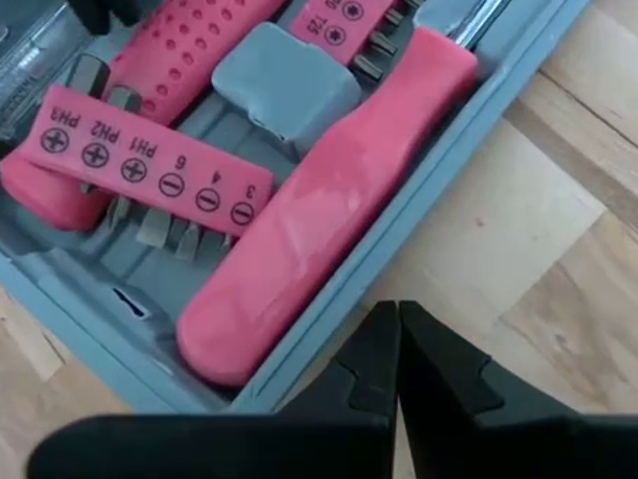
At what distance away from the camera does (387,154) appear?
0.307ft

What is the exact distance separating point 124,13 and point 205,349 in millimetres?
80

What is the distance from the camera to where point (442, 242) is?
11.4cm

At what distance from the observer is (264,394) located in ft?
0.286

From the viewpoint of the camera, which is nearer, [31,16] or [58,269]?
[58,269]

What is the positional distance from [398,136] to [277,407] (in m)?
0.059

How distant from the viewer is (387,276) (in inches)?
4.49

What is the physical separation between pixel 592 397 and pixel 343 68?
0.309ft

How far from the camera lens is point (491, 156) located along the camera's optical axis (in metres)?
0.118

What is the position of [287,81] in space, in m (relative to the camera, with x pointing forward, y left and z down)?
(0.104, 0.007, -0.035)

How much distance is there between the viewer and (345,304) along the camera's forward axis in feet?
0.294

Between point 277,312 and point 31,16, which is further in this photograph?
point 31,16

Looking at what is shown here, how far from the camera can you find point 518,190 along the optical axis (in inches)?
4.50

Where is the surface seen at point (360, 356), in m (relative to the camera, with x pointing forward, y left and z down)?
(0.074, -0.007, 0.019)

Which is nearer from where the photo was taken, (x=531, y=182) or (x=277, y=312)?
(x=277, y=312)

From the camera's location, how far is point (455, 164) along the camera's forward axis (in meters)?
0.093

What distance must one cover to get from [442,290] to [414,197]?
0.030m
